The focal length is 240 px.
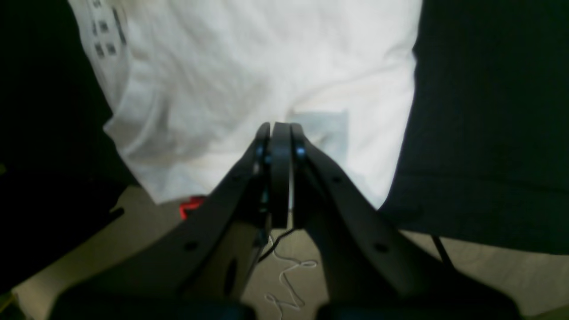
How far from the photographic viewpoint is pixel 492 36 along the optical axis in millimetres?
140

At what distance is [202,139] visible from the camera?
0.666 feet

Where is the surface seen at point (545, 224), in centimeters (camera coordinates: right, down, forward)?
(18.9, 4.7, 17.4)

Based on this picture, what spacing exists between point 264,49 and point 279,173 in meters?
0.111

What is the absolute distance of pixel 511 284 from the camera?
0.981 metres

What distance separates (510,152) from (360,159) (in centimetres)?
9.7

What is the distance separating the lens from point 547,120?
150 millimetres

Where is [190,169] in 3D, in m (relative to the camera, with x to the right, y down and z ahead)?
(-0.086, 0.008, 0.220)

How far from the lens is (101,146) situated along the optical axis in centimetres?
23.9

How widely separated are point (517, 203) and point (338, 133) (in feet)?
0.453

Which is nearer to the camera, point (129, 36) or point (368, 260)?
point (368, 260)

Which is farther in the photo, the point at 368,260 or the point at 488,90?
the point at 488,90

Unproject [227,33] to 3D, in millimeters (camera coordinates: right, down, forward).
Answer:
(-40, -87, 168)

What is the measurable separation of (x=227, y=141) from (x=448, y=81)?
162 millimetres

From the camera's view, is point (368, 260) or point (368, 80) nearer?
point (368, 260)

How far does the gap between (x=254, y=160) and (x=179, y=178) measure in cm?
16.1

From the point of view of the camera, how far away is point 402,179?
184 millimetres

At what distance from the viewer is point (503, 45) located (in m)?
0.141

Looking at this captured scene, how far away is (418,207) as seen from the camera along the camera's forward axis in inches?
7.41

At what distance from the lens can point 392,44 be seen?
5.93 inches

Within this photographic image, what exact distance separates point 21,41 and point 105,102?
0.091 metres
